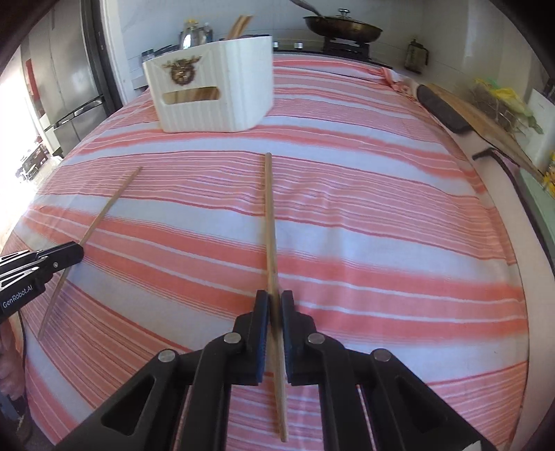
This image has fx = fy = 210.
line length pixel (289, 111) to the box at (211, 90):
125 mm
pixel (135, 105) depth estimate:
410 mm
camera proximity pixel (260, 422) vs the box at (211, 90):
pixel (260, 422)
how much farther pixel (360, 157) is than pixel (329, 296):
81 mm
